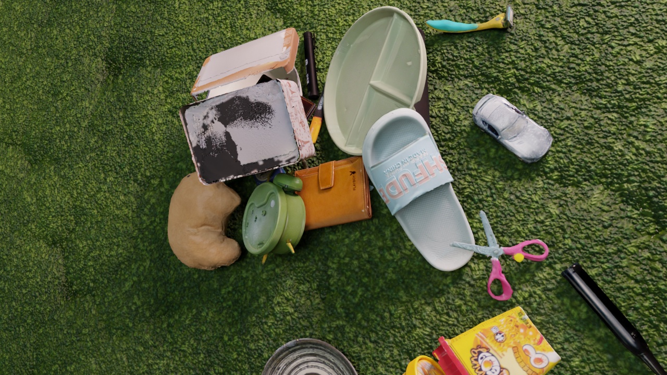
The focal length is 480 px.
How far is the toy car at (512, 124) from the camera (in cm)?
69.0
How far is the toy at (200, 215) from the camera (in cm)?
83.6
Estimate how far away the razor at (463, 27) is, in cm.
75.3
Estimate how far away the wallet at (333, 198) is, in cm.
77.3
